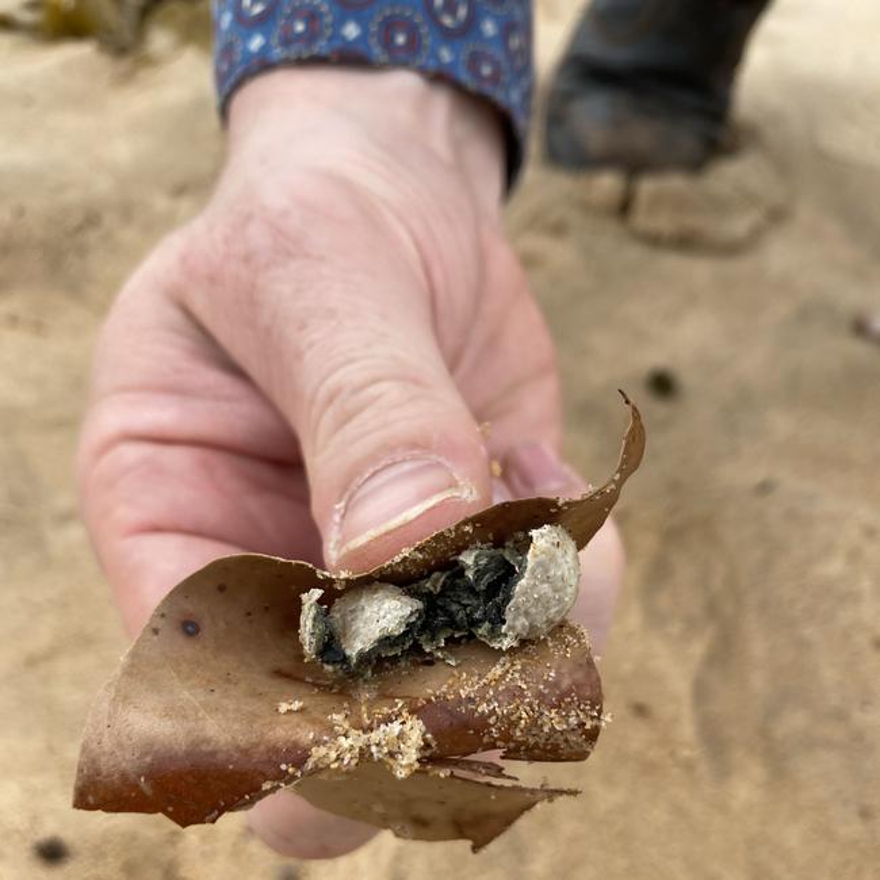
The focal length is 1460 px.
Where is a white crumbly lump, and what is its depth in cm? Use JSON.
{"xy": [405, 612], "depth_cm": 18.3}
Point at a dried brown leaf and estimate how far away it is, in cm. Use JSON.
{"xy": [257, 661], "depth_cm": 18.6}
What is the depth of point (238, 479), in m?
0.265
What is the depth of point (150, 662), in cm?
18.0
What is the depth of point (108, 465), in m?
0.258
